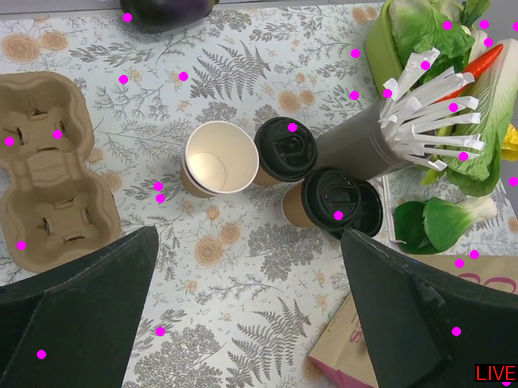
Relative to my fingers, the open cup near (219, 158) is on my left.
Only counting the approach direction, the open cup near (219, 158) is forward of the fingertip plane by 0.249 m.
